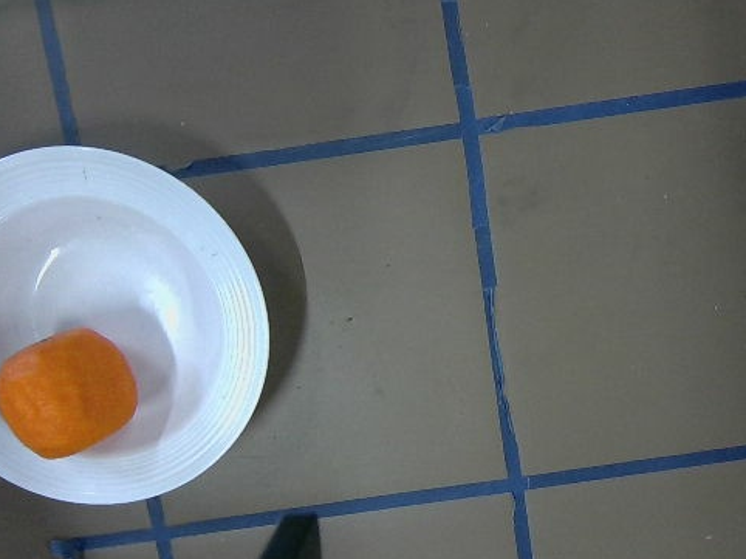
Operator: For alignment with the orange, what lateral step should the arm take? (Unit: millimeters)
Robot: left by 251 millimeters
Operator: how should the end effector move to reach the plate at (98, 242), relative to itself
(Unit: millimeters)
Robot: left by 254 millimeters, up by 40 millimeters, forward by 298 millimeters
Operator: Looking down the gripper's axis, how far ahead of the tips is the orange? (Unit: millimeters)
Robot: 250 millimeters
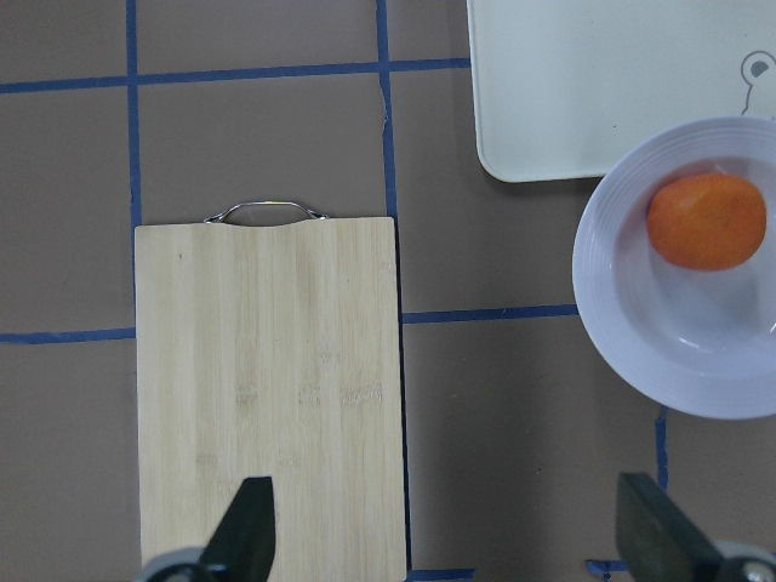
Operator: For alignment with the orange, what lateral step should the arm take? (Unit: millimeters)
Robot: right by 223 millimeters
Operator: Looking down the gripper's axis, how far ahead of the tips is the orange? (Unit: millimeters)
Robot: 274 millimeters
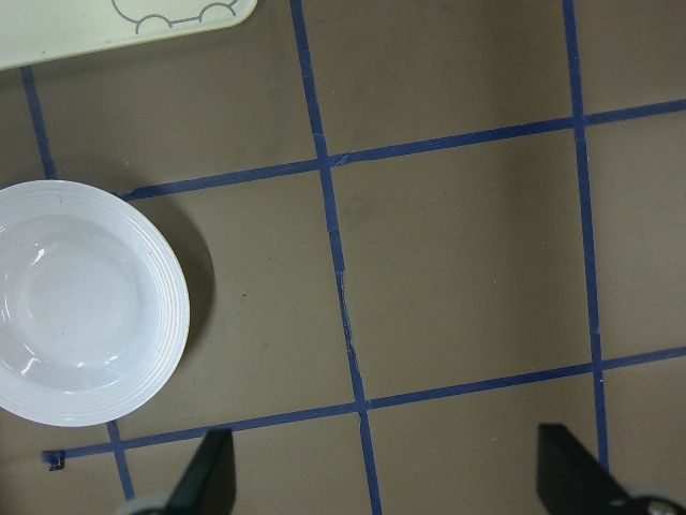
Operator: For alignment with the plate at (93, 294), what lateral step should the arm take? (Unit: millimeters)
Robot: left by 249 millimeters
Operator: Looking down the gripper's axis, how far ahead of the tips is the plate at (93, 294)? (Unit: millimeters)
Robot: 307 millimeters
